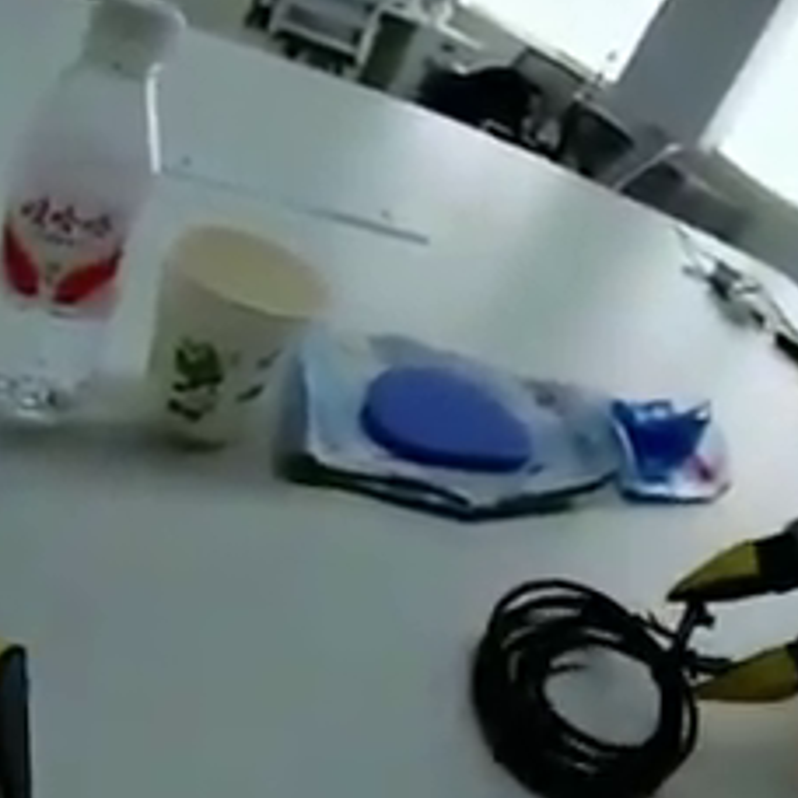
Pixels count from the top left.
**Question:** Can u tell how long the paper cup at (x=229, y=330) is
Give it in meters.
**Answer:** around 0.091 m

